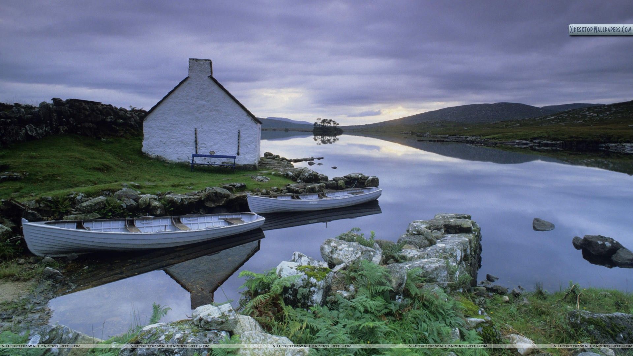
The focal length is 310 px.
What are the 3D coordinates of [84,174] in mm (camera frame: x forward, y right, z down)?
(19875, -14968, -202)

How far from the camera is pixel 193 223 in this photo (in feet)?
53.9

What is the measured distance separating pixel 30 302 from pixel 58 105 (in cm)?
2564

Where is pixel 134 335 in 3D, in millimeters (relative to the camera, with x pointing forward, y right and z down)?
(5684, -3351, 2895)

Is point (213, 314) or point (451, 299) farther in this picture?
point (451, 299)

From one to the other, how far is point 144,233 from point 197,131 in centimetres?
1715

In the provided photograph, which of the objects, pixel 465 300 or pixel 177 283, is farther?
pixel 177 283

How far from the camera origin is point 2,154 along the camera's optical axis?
21.2m

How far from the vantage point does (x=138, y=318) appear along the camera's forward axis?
9242mm

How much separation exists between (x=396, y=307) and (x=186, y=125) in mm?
27272

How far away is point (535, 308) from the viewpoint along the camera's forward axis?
8867 millimetres

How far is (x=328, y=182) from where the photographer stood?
2877 cm

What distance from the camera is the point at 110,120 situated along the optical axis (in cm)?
3164

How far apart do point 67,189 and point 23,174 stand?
3514 millimetres

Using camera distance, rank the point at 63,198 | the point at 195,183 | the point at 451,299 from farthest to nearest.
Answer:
the point at 195,183
the point at 63,198
the point at 451,299

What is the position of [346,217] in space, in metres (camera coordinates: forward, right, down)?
(23.47, 2.27, 2.97)

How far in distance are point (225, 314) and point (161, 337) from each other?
101cm

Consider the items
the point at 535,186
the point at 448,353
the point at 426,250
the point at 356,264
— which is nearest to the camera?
the point at 448,353

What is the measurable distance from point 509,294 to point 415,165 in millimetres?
43927

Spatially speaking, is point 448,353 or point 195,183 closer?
point 448,353

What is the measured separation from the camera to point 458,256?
1152 centimetres

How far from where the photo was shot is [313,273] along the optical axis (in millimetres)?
6734

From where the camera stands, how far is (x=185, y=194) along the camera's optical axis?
63.0 ft
